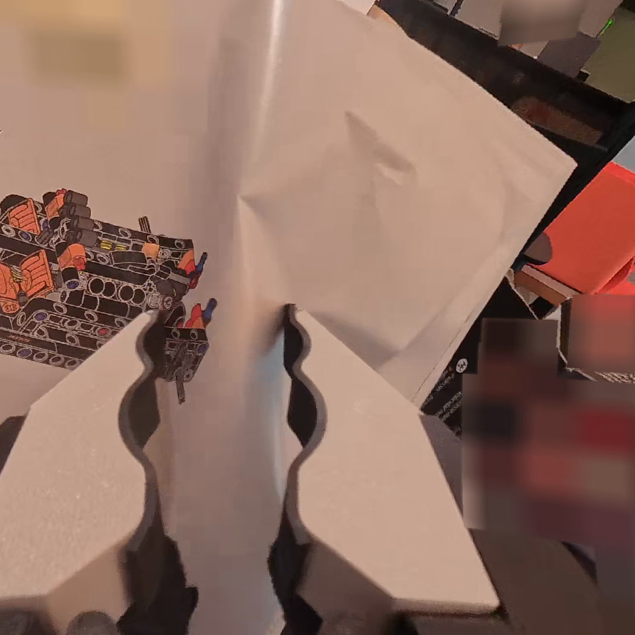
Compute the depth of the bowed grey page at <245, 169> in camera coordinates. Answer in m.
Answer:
That's 0.150 m.
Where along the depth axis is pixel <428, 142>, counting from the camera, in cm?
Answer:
Approximately 16.5 cm.
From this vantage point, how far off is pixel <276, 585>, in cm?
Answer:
It's about 13.3 cm away.
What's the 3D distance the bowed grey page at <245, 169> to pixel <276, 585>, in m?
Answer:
approx 0.122 m
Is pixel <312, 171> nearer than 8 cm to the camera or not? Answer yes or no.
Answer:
no
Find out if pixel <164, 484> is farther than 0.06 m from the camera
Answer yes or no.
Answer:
yes
